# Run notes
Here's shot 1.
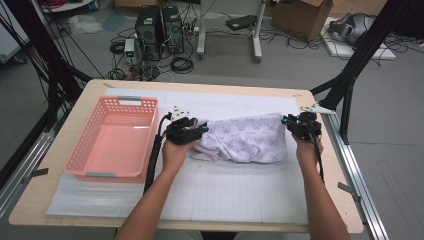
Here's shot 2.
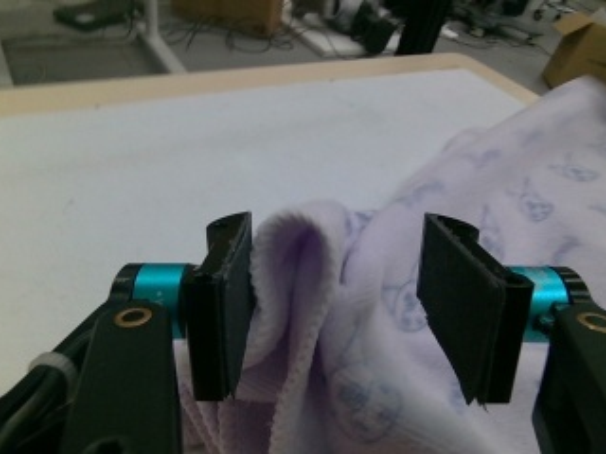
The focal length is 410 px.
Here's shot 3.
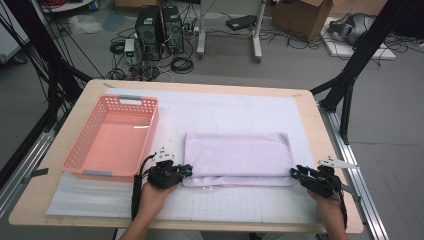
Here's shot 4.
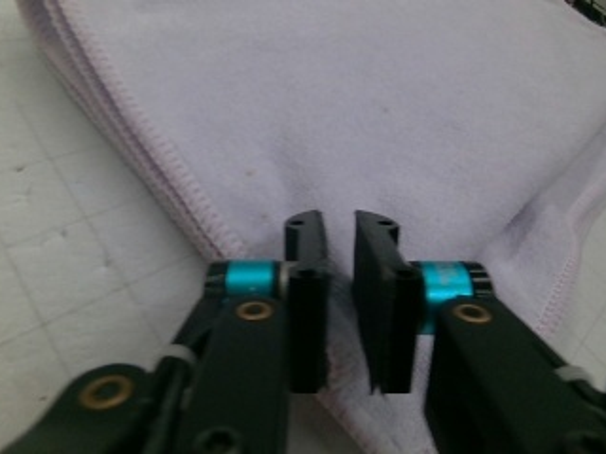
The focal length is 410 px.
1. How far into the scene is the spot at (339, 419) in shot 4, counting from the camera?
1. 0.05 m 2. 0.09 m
2
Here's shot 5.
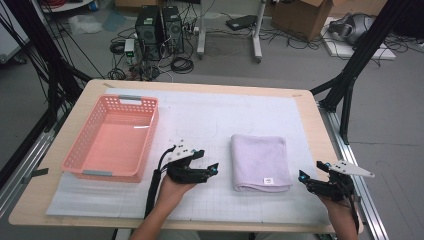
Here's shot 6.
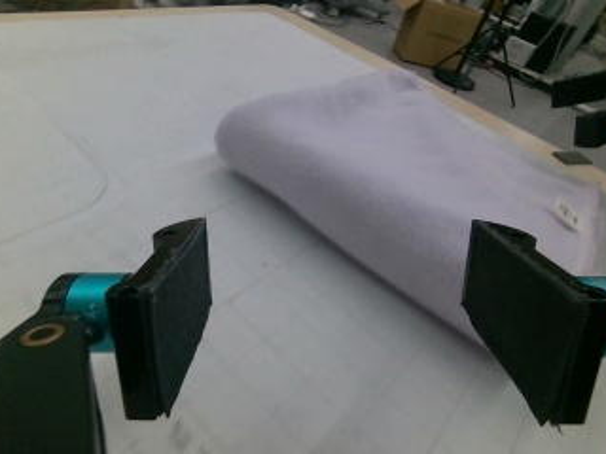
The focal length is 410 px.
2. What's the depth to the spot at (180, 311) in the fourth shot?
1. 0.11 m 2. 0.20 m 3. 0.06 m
1
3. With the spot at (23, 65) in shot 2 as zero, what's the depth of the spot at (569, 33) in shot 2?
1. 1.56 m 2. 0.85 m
2
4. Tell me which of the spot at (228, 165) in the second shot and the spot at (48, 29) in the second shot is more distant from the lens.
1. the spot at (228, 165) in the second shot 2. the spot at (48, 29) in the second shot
2
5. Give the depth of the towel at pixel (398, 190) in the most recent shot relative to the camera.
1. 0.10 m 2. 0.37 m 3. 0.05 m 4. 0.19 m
4
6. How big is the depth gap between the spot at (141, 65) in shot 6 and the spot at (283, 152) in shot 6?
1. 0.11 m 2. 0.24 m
1
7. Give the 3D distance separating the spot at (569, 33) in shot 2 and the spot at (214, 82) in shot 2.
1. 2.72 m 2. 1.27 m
1
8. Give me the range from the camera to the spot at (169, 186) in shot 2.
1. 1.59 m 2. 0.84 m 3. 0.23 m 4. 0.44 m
3
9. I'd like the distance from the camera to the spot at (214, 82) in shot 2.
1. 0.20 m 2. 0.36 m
2
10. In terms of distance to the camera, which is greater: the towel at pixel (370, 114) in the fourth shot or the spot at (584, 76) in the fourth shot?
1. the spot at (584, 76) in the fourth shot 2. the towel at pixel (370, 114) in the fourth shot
1
